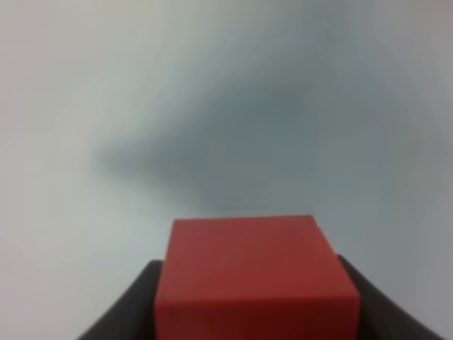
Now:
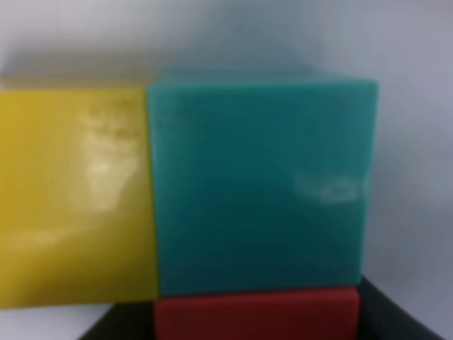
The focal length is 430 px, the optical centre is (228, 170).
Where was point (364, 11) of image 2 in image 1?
out of view
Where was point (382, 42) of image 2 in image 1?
out of view
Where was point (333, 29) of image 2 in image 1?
out of view
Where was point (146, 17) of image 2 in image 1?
out of view
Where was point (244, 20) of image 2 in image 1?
out of view
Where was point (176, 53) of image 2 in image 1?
out of view
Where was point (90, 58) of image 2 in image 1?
out of view
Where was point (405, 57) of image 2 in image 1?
out of view
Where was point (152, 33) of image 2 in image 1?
out of view
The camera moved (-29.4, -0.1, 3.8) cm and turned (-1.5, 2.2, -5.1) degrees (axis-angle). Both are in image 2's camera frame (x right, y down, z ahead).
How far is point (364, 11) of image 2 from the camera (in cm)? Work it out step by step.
In image 1: out of view, so can't triangulate
Estimated depth ≈ 10.8 cm
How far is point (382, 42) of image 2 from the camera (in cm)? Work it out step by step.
In image 1: out of view, so can't triangulate
Estimated depth ≈ 10.9 cm
